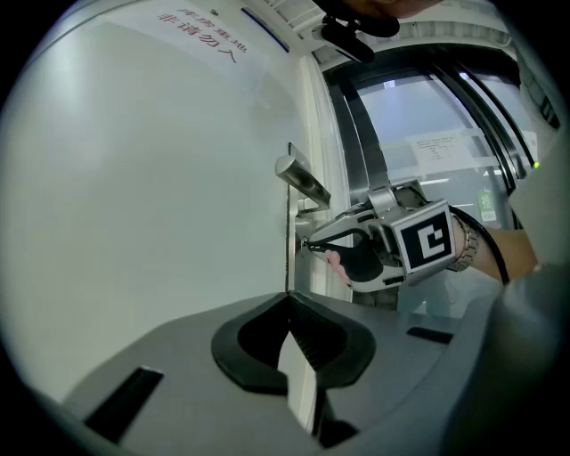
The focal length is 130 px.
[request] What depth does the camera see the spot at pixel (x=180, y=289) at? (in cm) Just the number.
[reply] 9.3
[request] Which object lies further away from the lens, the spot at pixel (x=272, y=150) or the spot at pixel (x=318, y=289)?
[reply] spot at pixel (x=318, y=289)
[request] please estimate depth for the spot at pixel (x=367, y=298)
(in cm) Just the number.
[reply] 43.7
